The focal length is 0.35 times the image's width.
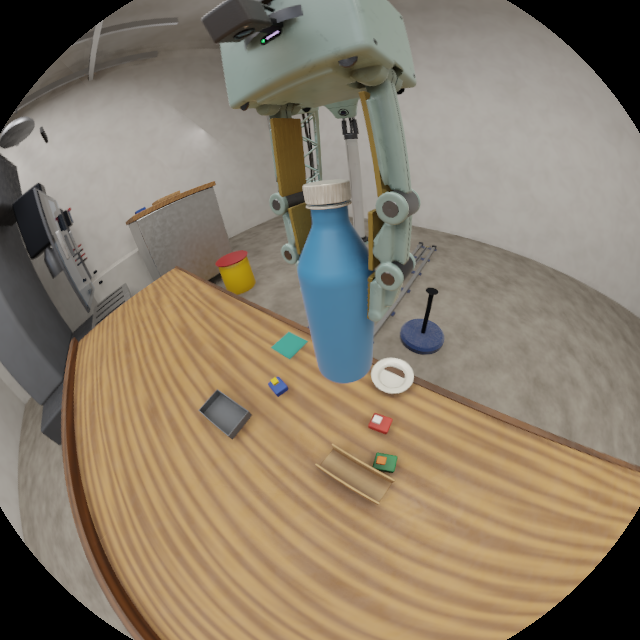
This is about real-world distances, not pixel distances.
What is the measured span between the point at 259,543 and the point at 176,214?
3.122 metres

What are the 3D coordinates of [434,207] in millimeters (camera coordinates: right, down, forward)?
(2163, -2125, 3466)

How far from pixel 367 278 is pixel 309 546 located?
1.667 feet

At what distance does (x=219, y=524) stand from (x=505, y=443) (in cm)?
71.3

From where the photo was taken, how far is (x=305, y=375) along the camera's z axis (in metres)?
0.635

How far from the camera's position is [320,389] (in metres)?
0.593

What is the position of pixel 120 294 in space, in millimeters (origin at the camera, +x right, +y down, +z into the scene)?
(-3127, -400, 2499)

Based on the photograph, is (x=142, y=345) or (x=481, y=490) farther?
(x=142, y=345)

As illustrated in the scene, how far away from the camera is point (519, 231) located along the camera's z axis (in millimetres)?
2578

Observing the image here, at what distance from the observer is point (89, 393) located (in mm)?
625

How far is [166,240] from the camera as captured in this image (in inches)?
87.69

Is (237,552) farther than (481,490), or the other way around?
(481,490)

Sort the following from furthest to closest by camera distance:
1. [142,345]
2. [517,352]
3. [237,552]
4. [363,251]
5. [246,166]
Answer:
[246,166] → [517,352] → [142,345] → [237,552] → [363,251]

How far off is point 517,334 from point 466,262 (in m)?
1.481

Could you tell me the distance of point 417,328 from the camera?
1.797 meters

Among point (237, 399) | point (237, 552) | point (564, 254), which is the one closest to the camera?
point (237, 552)

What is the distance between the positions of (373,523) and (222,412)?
483 millimetres

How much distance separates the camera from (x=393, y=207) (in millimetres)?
116

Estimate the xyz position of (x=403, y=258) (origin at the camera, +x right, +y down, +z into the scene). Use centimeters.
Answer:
(5.8, -4.3, 14.4)

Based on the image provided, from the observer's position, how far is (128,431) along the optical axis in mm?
500

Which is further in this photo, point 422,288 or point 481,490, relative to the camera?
point 422,288

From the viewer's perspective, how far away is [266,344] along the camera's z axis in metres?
0.753

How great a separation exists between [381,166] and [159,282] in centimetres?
183.3
